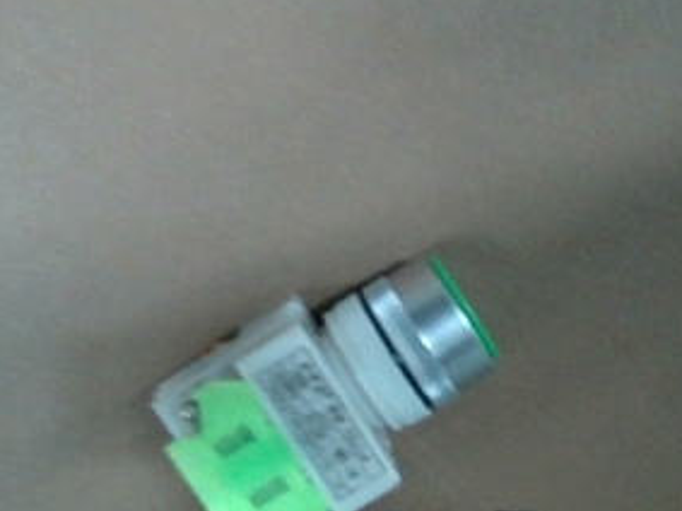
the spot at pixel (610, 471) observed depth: 21.0 cm
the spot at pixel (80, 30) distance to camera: 18.7 cm
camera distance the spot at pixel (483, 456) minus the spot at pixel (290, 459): 3.2 cm
